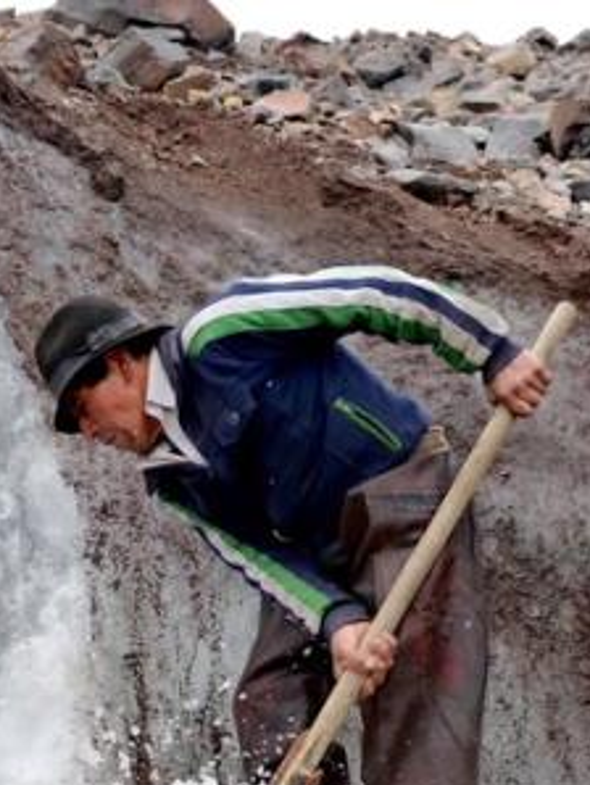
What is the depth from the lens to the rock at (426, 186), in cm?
808.6
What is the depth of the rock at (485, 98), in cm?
1087.5
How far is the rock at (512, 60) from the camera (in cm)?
1240.6
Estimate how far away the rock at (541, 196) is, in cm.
877.0
